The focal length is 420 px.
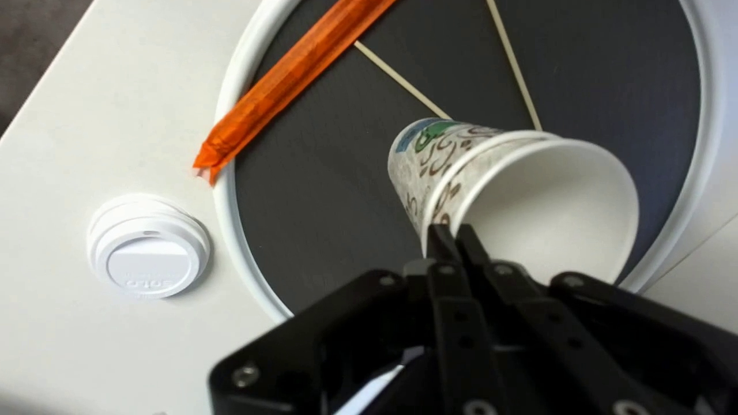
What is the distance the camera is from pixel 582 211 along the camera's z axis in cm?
21.1

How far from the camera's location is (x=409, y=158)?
259 mm

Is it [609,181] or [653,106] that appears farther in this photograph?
[653,106]

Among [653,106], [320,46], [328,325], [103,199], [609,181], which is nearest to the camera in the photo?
[328,325]

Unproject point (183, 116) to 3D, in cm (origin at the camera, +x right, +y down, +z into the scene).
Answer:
(-14.6, -7.3, 32.9)

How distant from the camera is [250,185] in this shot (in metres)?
0.34

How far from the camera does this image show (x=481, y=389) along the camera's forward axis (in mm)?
73

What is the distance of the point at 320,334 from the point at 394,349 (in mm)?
35

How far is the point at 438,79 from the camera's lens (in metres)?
0.33

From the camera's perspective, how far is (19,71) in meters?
1.05

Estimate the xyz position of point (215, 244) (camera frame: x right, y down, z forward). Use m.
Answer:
(-0.141, 0.031, 0.380)

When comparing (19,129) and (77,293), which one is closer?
(19,129)

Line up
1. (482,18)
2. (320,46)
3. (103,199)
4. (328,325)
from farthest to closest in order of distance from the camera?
(103,199)
(482,18)
(320,46)
(328,325)

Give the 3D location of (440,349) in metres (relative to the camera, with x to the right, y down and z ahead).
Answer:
(0.014, 0.029, 0.086)

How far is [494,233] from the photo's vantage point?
240 millimetres

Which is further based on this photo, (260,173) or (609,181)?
(260,173)

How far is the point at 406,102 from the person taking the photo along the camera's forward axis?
1.097ft

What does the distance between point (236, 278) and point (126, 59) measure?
202mm

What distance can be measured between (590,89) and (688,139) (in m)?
0.12

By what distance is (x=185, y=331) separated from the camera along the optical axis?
41.4cm

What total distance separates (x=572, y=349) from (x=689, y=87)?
1.295ft

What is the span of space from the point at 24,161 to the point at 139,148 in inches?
3.31

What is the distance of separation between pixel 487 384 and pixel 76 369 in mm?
475
